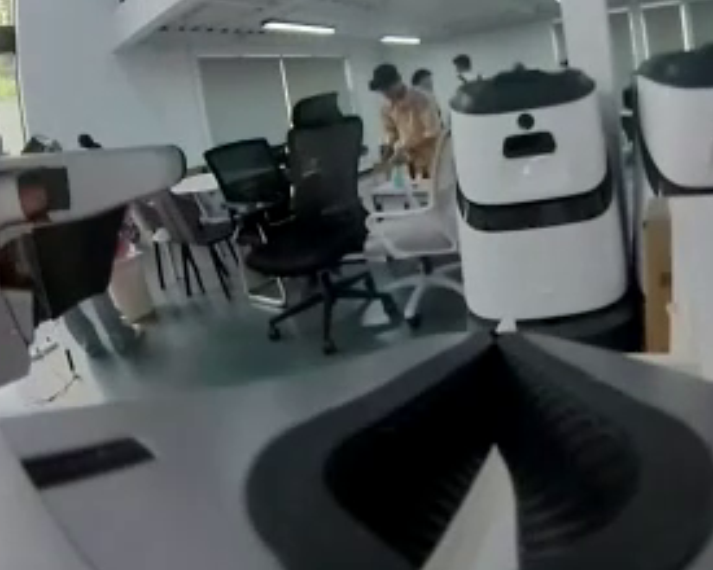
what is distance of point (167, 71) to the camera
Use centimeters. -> Around 492.3 cm.
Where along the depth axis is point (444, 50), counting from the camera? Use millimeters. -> 4581 mm, roughly.
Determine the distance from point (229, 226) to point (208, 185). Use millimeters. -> Looks like 307 mm.
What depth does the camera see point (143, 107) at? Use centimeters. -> 479.5 cm from the camera.
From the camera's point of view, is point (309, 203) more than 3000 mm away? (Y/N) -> N
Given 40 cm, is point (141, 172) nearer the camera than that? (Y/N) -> Y
